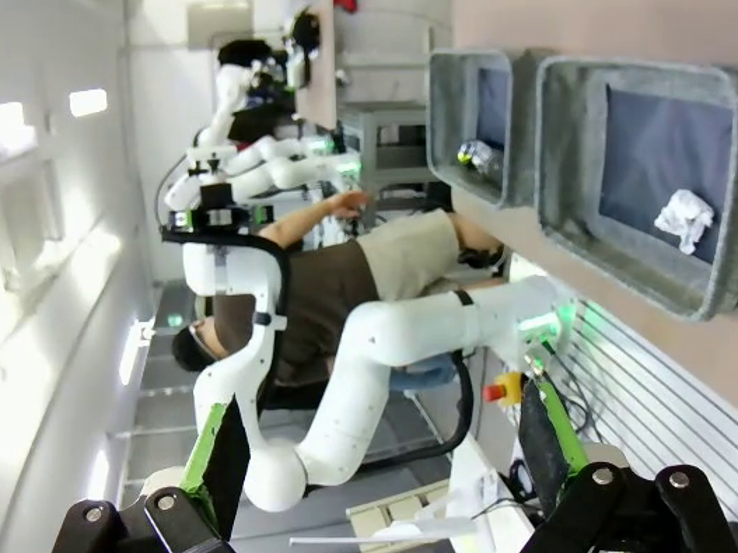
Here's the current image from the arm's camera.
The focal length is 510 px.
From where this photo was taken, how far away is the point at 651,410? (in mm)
713 mm

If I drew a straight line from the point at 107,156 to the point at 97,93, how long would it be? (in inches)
24.9 in

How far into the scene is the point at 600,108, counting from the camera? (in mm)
554 mm

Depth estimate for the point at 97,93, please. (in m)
4.151 m

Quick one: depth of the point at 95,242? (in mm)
3770 mm

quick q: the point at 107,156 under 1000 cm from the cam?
Yes

